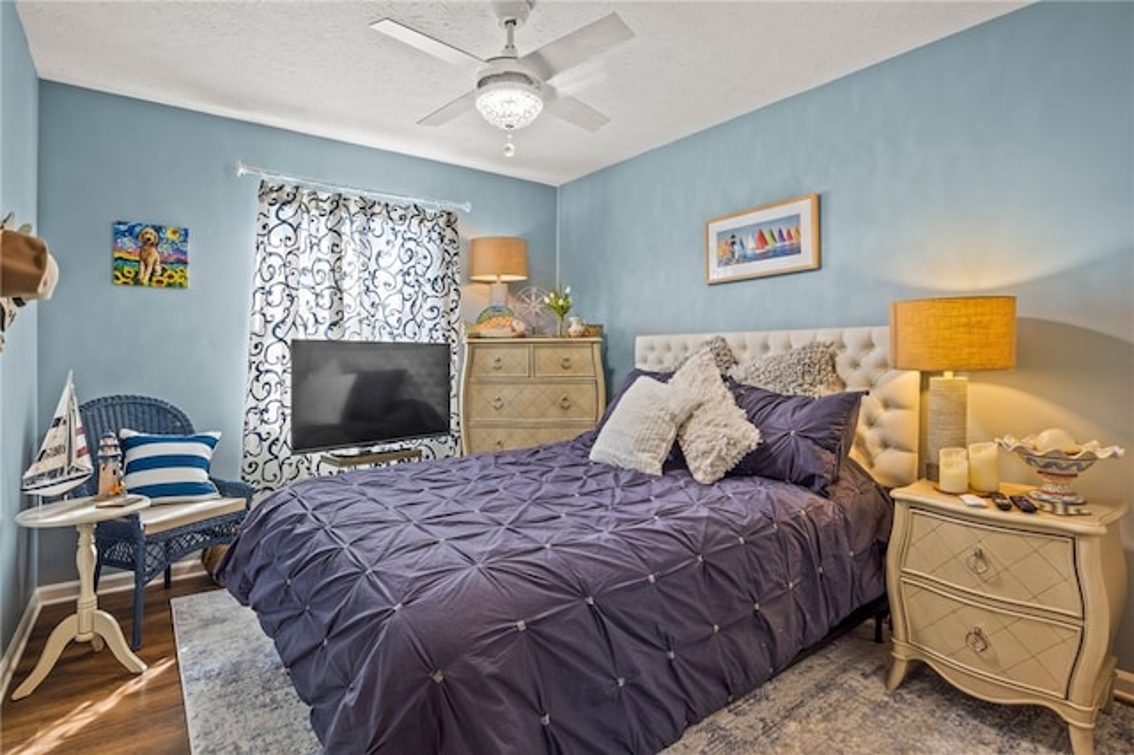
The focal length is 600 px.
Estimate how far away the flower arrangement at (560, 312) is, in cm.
444.9
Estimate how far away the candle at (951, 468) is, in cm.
220.3
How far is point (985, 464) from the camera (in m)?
2.19
